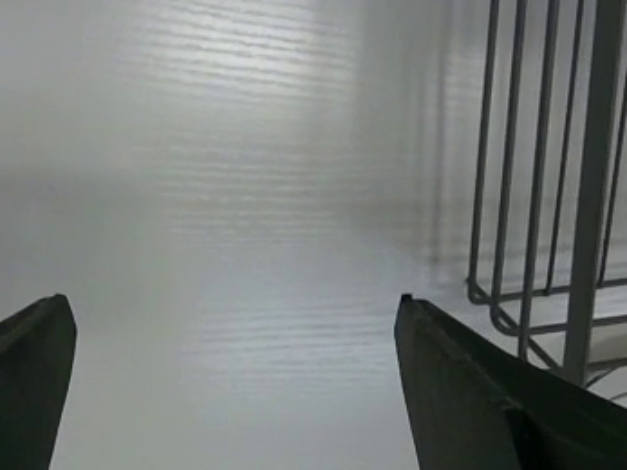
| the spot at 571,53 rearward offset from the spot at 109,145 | 60 mm |
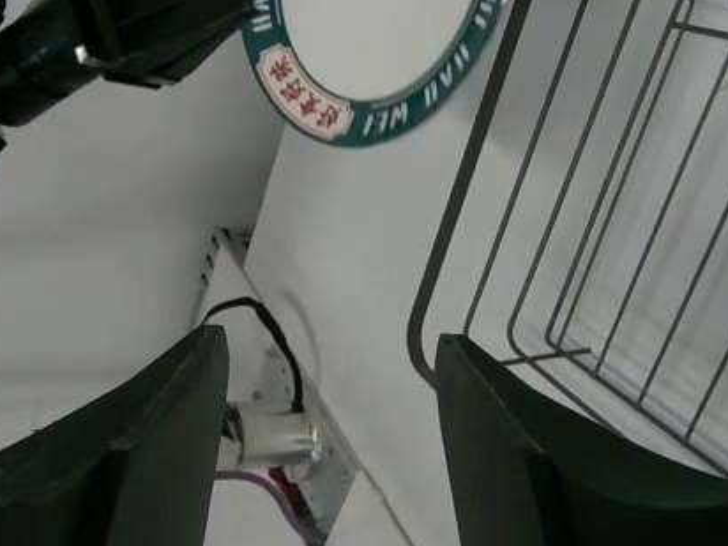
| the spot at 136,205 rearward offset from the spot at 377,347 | 268 mm |
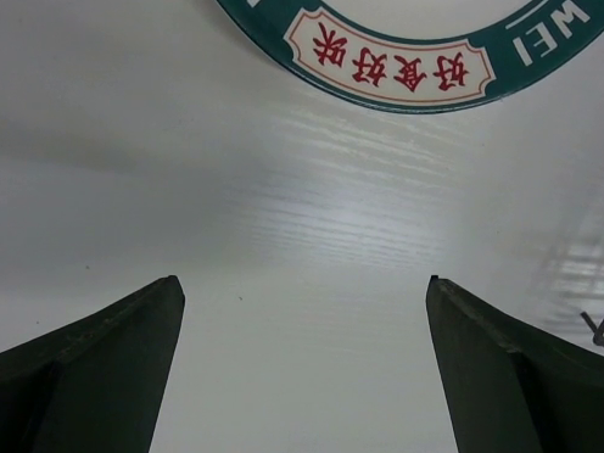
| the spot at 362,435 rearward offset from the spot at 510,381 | 197 mm |
